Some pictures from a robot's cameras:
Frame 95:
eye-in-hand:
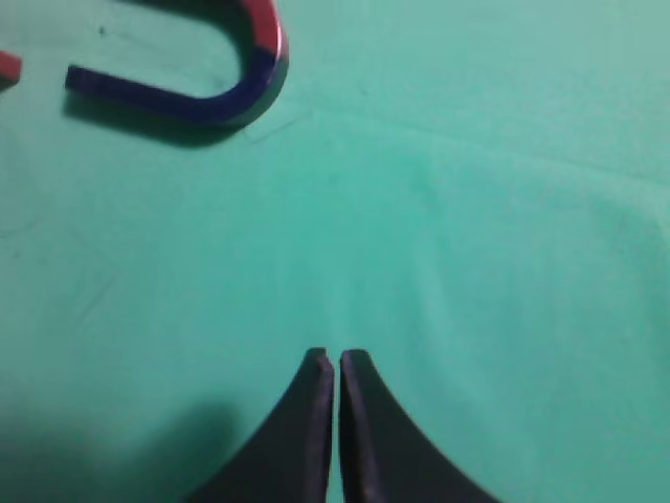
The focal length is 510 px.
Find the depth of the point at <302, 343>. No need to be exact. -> About 246mm.
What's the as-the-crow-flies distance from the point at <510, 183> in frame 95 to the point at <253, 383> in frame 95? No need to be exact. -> About 153mm.
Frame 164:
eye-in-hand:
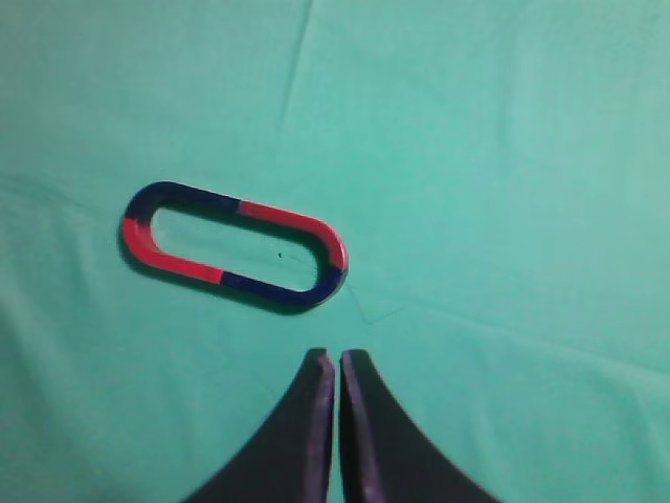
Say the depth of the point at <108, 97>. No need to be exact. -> About 421mm.
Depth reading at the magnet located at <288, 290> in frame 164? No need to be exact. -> About 379mm.
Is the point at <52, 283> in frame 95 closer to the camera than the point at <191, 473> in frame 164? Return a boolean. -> True
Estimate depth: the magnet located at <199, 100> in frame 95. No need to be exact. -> About 227mm.
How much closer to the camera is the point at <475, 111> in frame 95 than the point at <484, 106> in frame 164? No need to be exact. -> 145mm.
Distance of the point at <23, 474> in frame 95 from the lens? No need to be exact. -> About 253mm.
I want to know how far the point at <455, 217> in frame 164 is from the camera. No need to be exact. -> About 377mm.
